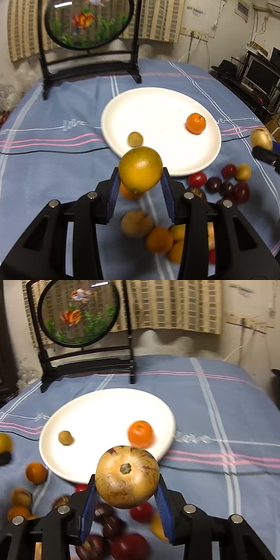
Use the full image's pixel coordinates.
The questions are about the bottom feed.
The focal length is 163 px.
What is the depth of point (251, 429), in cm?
26.8
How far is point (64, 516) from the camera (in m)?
0.068
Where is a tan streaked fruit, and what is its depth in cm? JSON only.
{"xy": [127, 476], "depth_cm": 9.9}
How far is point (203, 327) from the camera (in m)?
0.741
